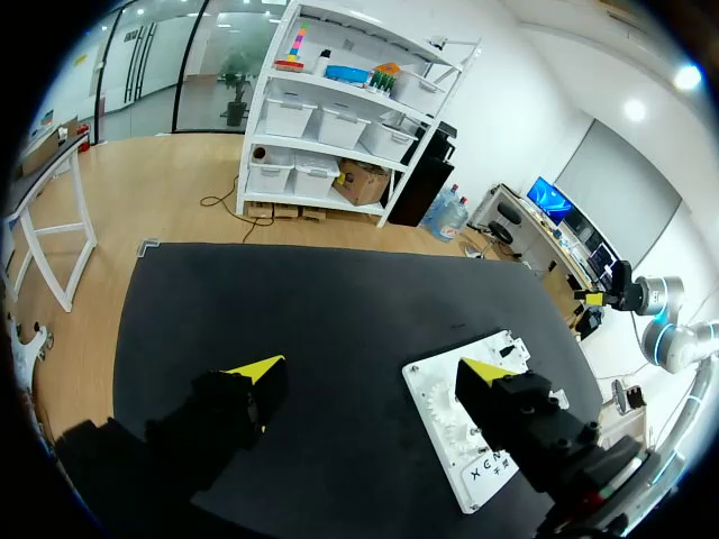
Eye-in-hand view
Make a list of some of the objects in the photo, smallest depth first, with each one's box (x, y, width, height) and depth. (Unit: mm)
1. white gear board: [402, 330, 127, 184], 382 mm
2. white metal shelf: [269, 70, 165, 54], 895 mm
3. blue plastic bowl: [325, 65, 45, 18], 944 mm
4. white plastic storage bin: [265, 92, 52, 45], 1034 mm
5. white plastic storage bin: [391, 70, 55, 45], 1075 mm
6. white plastic storage bin: [318, 103, 53, 46], 1163 mm
7. white metal shelf: [251, 119, 156, 53], 1185 mm
8. white plastic storage bin: [248, 148, 46, 45], 1285 mm
9. white plastic storage bin: [361, 121, 57, 41], 1287 mm
10. white plastic storage bin: [294, 152, 45, 47], 1375 mm
11. cardboard box: [274, 203, 25, 16], 1495 mm
12. cardboard box: [333, 158, 57, 47], 1530 mm
13. white metal shelf: [245, 181, 139, 35], 1595 mm
14. black office chair: [465, 202, 56, 56], 1862 mm
15. large water bottle: [420, 184, 38, 43], 1969 mm
16. large water bottle: [430, 197, 38, 44], 1973 mm
17. computer monitor: [528, 177, 45, 49], 2189 mm
18. white desk: [472, 184, 126, 106], 2324 mm

